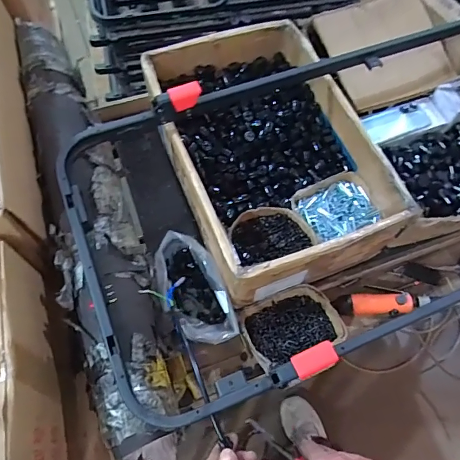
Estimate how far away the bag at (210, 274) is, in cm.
76.5
